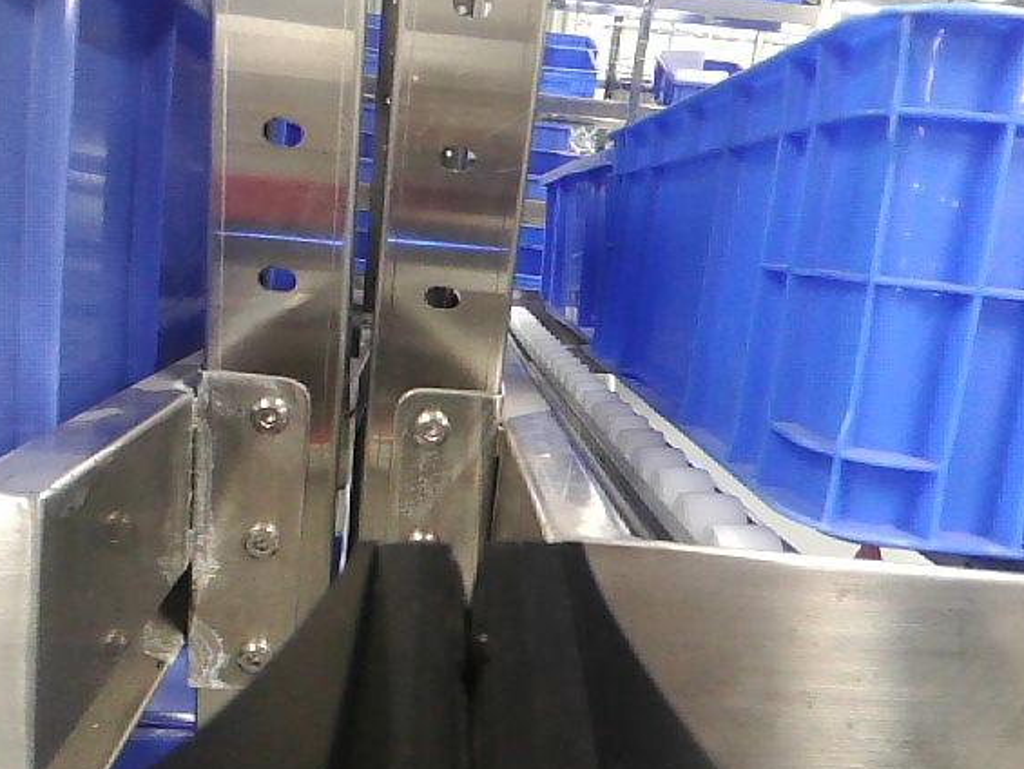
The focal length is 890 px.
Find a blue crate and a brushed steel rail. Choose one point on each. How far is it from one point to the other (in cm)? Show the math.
Blue crate: pixel (836, 260), depth ≈ 27.5 cm
Brushed steel rail: pixel (763, 679), depth ≈ 21.0 cm
Offset in the image plane ≈ 11.3 cm
Depth offset = 27.5 − 21.0 = 6.5 cm
Straight-line distance = √(offset in the image plane² + depth offset²) = √(11.3² + 6.5²) = 13.0 cm
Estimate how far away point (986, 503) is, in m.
0.280
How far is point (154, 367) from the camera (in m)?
0.375
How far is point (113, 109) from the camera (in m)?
0.306
